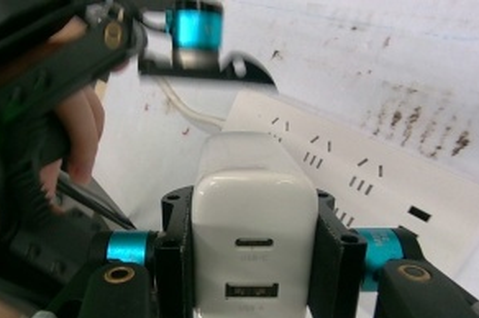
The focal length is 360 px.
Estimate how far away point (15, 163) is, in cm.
12.9
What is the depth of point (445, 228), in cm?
20.6
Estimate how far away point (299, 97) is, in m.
0.316
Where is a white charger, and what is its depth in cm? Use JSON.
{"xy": [255, 192], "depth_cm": 8.4}
